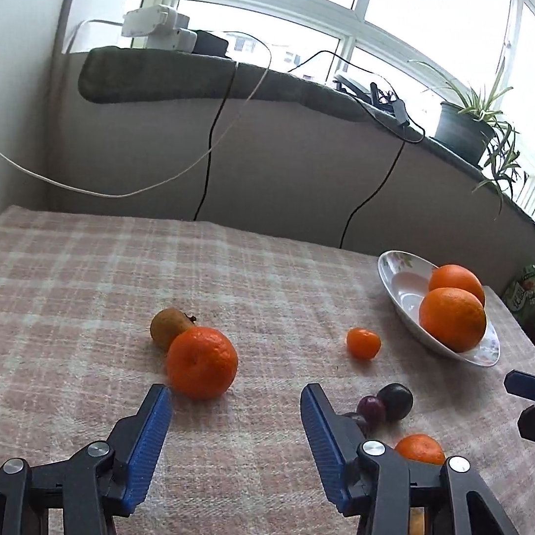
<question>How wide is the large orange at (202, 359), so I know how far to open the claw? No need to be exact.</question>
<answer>4 cm</answer>
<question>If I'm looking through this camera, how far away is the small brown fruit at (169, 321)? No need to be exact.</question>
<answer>18 cm</answer>
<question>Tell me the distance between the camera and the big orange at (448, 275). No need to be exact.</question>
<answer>28 cm</answer>
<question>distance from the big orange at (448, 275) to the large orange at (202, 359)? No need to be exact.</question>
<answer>29 cm</answer>
